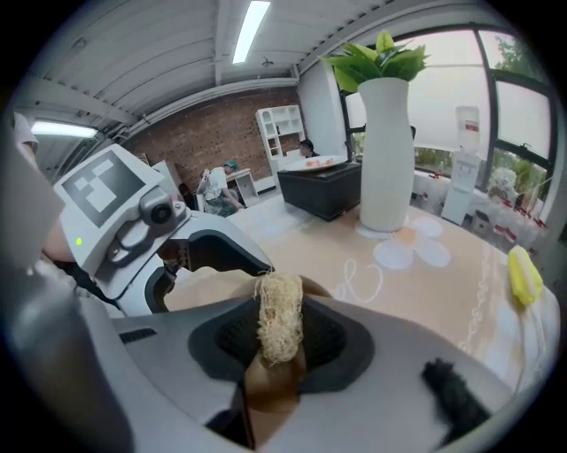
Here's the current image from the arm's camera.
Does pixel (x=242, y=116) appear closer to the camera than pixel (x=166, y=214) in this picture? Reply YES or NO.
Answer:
NO
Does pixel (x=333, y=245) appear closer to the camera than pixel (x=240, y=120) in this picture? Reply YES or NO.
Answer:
YES
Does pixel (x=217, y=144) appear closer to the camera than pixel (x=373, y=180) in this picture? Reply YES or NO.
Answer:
NO
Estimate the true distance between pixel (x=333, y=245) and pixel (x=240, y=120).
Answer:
349.2 cm
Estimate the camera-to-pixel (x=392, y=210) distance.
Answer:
17.7 cm
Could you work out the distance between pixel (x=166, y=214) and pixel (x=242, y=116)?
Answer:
353.2 cm
